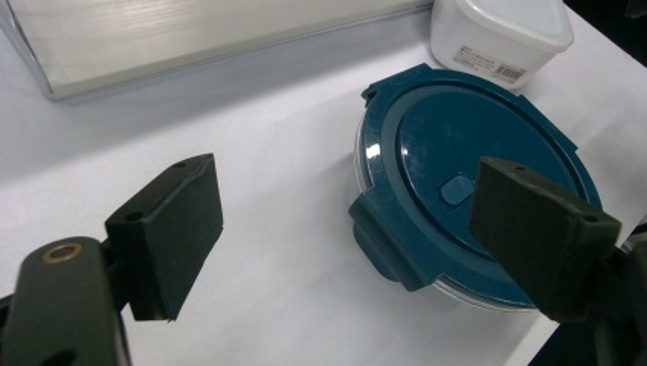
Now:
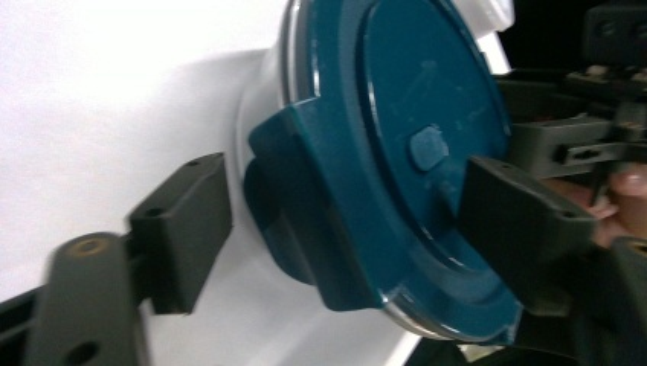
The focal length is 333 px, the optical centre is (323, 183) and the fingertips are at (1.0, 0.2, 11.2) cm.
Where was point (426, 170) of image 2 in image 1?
[456, 204]
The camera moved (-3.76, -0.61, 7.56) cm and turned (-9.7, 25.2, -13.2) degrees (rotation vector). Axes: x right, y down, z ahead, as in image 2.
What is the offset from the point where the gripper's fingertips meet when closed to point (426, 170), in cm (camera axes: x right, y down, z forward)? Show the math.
Same point in image 1: (456, 204)
Lens distortion: small
Corrected for the turn = (456, 204) rotated by (9.7, -25.2, 13.2) degrees = (303, 159)
Shift in x = 303 - 426 = -123 px
Pixels from centre = 303 - 323 = -20 px
Depth = (focal length * move right - pixels from centre * move ahead) / shift = (333 * (-3.76) - (-20) * 7.56) / (-123) = (-1252.08 - (-151.2)) / (-123) = -1100.88 / (-123) = 9.0 cm
Right of the camera = (x - centre x) * depth / focal length = (426 - 323) * 9.0 / 333 = 2.8 cm
Down from the camera = (y - centre y) * depth / focal length = (170 - 183) * 9.0 / 333 = -0.4 cm
Offset = (right, down, depth) - fingertips = (2.8, -0.4, 9.0) - (1.0, 0.2, 11.2) = (1.8, -0.6, -2.2) cm
Would the fingertips close on that exact spot? maybe
